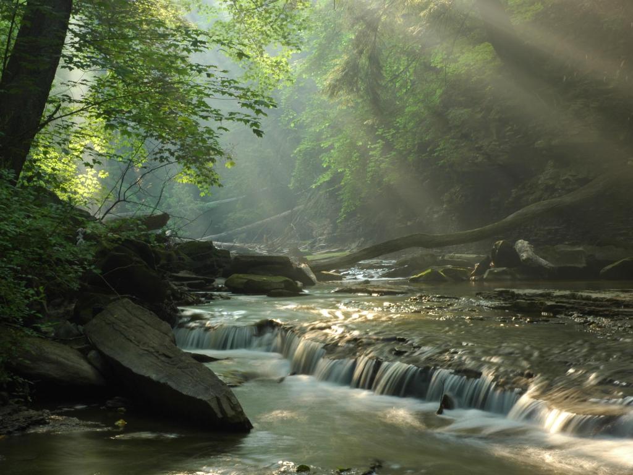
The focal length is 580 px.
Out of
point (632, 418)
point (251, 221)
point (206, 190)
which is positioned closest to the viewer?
point (632, 418)

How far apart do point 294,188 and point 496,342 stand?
1878 inches

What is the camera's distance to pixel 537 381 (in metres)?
6.61

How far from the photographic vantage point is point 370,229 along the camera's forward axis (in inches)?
1403

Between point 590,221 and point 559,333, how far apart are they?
14513 millimetres

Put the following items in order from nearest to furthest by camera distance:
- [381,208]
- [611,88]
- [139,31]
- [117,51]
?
[117,51], [139,31], [611,88], [381,208]

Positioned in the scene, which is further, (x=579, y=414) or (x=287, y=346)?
(x=287, y=346)

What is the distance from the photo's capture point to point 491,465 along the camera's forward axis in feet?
16.4

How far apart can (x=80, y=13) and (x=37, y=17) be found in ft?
6.51

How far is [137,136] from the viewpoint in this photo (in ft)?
31.7

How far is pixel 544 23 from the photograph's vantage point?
59.1ft

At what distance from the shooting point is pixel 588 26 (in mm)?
16828

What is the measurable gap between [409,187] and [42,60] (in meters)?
25.4

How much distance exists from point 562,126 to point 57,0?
59.2ft

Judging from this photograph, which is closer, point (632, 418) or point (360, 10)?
point (632, 418)

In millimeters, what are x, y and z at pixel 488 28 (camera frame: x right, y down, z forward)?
(5578, -6779, 18797)

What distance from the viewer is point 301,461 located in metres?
5.05

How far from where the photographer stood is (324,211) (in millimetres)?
43656

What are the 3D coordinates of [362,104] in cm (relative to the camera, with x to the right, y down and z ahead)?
(216, -621, 2719)

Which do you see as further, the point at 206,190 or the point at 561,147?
the point at 561,147

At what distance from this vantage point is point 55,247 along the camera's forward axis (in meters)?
5.87

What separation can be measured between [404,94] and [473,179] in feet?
16.8

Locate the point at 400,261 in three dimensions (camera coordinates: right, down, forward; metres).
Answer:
(3.27, 0.95, 22.62)
